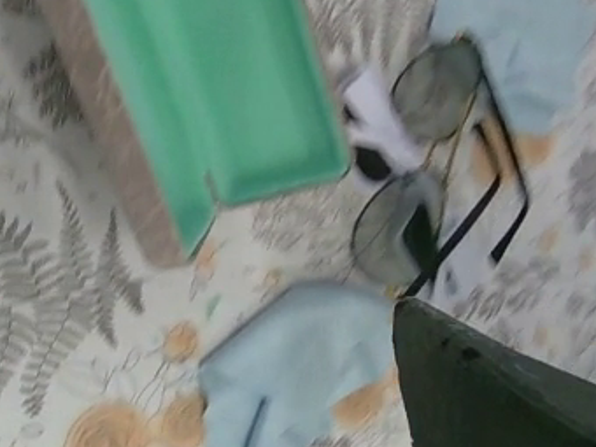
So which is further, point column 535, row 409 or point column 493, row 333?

point column 493, row 333

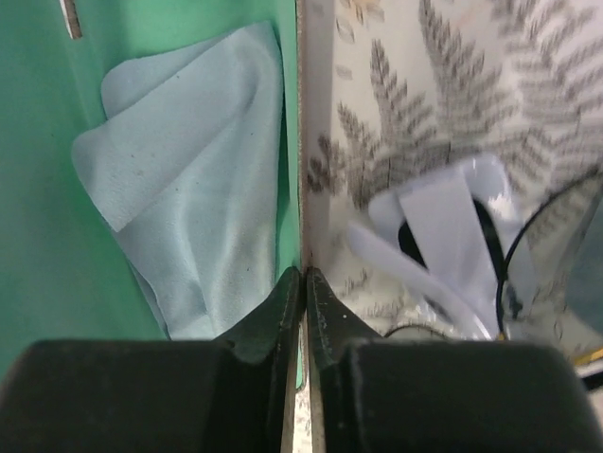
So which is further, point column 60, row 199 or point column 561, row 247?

point column 60, row 199

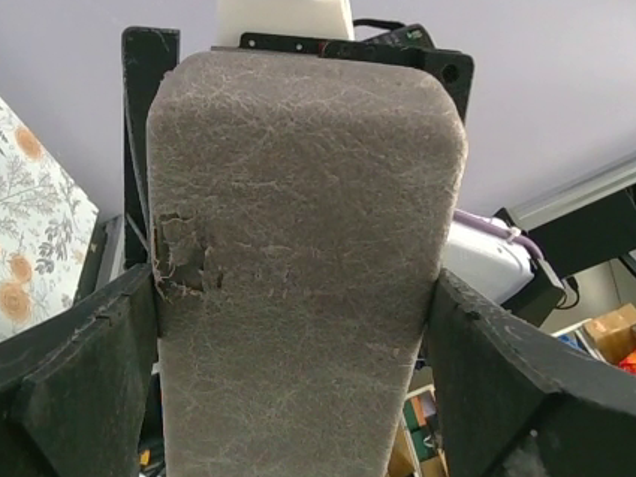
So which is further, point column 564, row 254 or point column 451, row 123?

point column 564, row 254

